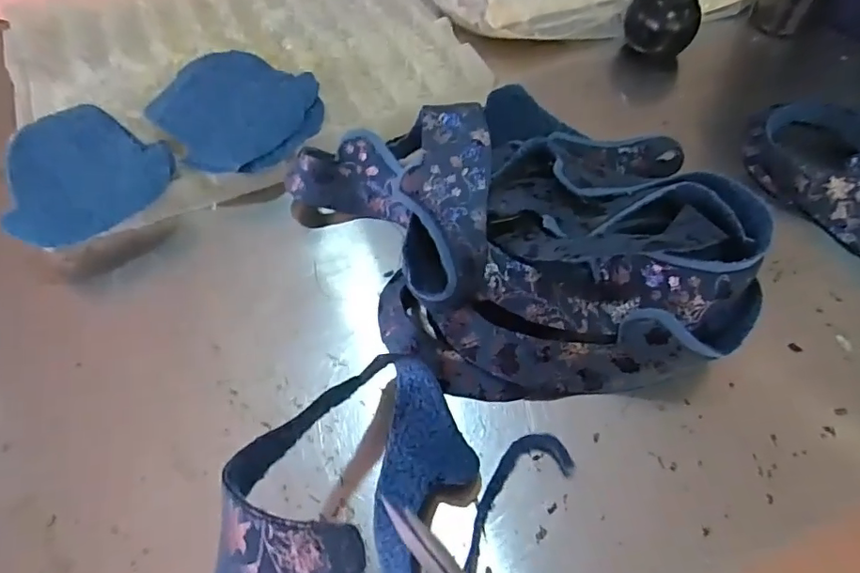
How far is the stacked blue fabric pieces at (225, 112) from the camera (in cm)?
51.5
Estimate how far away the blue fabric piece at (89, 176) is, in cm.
44.9
